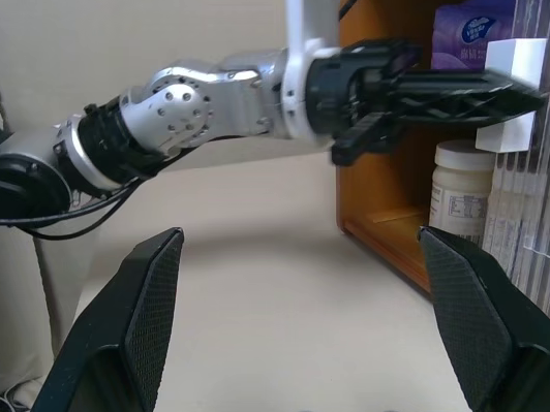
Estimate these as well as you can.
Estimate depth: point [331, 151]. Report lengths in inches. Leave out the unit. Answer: 8.0
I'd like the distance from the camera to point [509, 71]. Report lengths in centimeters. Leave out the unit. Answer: 18.9
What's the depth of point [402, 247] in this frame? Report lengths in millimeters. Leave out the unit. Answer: 342
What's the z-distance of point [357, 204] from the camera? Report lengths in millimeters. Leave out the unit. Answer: 400
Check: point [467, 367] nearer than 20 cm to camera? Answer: Yes
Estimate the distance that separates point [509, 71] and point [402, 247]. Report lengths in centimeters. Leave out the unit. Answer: 18.1
